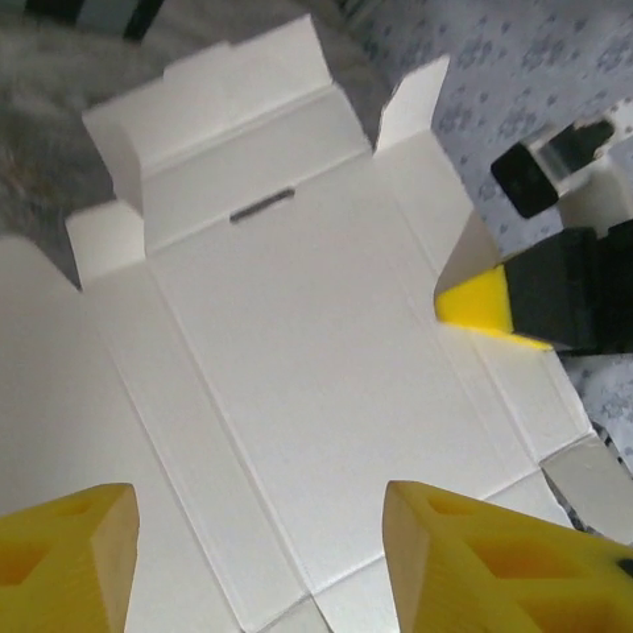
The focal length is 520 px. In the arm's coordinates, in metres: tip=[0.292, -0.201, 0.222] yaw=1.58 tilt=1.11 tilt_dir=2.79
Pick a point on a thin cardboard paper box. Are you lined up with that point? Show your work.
Thin cardboard paper box: at (255, 369)
Where the gripper would land, going straight down: (3, 583)
Gap right in the picture ≈ 0.085 m
Gap up in the picture ≈ 0.101 m
Picture right, in the arm's axes = (cos(yaw), sin(yaw)) = (cos(1.58), sin(1.58)) = (-0.009, 1.000)
Picture up, in the arm's axes = (-sin(yaw), cos(yaw)) = (-1.000, -0.009)
Move = gap right × picture right + gap up × picture up = 0.085 × (-0.009, 1.000) + 0.101 × (-1.000, -0.009) = (-0.102, 0.084) m
Goal = tip + move = (0.292, -0.201) + (-0.102, 0.084) = (0.190, -0.117) m
Distance to move = √((-0.102)² + 0.084²) = 0.132 m
Lined up (within 0.02 m)? 0.132 ≥ 0.02, so no
